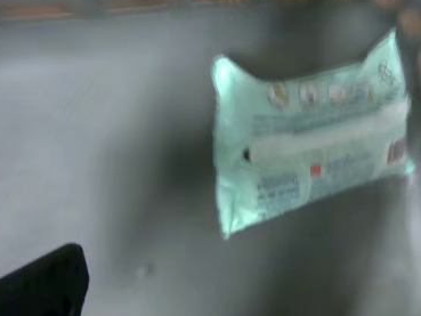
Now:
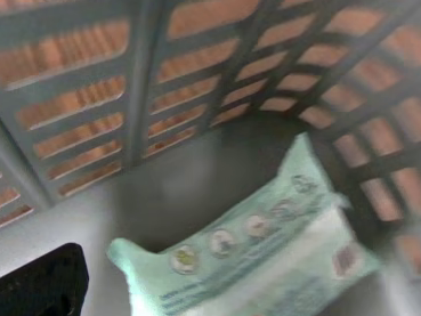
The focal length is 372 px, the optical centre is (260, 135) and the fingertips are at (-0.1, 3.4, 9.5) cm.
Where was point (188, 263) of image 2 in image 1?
[280, 98]
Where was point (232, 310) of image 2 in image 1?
[302, 151]
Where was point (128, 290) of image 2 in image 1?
[216, 106]
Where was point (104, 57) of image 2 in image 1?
out of view
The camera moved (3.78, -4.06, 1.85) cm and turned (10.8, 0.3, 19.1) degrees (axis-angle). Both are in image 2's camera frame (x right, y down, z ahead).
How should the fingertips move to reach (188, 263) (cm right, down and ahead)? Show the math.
Match in image 1: (280, 98)
Lens distortion: small
With the camera's turn undone = (280, 98) rotated by (-10.8, -0.3, -19.1) degrees = (276, 163)
Parallax in y = 163 - 263 = -100 px
Pixels from centre = 163 - 135 = 28 px
Depth = (focal length * move down - pixels from centre * move ahead) / parallax = (372 * (-4.06) - 28 * 1.85) / (-100) = (-1510.32 - 51.8) / (-100) = -1562.12 / (-100) = 15.6 cm
Right of the camera = (x - centre x) * depth / focal length = (188 - 260) * 15.6 / 372 = -3.0 cm
Down from the camera = (y - centre y) * depth / focal length = (263 - 135) * 15.6 / 372 = 5.4 cm
From the fingertips = (right, down, depth) - fingertips = (-3.0, 5.4, 15.6) - (-0.1, 3.4, 9.5) = (-2.9, 2.0, 6.1) cm
Between the fingers? no
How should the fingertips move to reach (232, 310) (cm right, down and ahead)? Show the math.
Match in image 1: (302, 151)
Lens distortion: small
With the camera's turn undone = (302, 151) rotated by (-10.8, -0.3, -19.1) degrees = (316, 206)
Parallax in y = 206 - 310 = -104 px
Pixels from centre = 206 - 135 = 71 px
Depth = (focal length * move down - pixels from centre * move ahead) / parallax = (372 * (-4.06) - 71 * 1.85) / (-104) = (-1510.32 - 131.35) / (-104) = -1641.67 / (-104) = 15.8 cm
Right of the camera = (x - centre x) * depth / focal length = (232 - 260) * 15.8 / 372 = -1.2 cm
Down from the camera = (y - centre y) * depth / focal length = (310 - 135) * 15.8 / 372 = 7.4 cm
From the fingertips = (right, down, depth) - fingertips = (-1.2, 7.4, 15.8) - (-0.1, 3.4, 9.5) = (-1.1, 4.0, 6.3) cm
Between the fingers? no
